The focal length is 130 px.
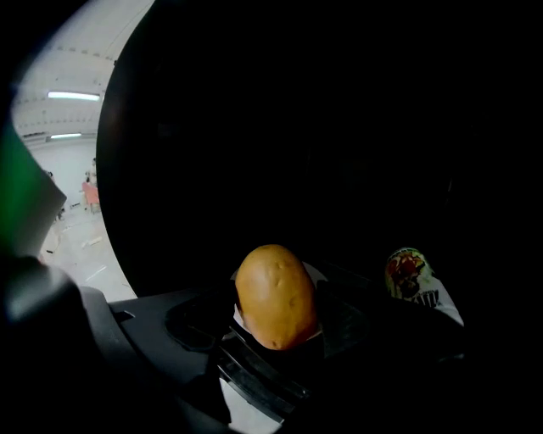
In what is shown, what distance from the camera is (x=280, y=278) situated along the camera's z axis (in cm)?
7.9

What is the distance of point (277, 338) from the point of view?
0.214 feet

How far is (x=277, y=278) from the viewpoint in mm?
79

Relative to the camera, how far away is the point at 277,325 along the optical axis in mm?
66

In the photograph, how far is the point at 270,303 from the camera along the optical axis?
72 mm

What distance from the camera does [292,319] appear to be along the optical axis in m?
0.067

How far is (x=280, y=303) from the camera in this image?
71mm

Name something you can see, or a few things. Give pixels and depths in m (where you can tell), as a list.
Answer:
- potato [276, 295]: 0.073 m
- colourful label [408, 274]
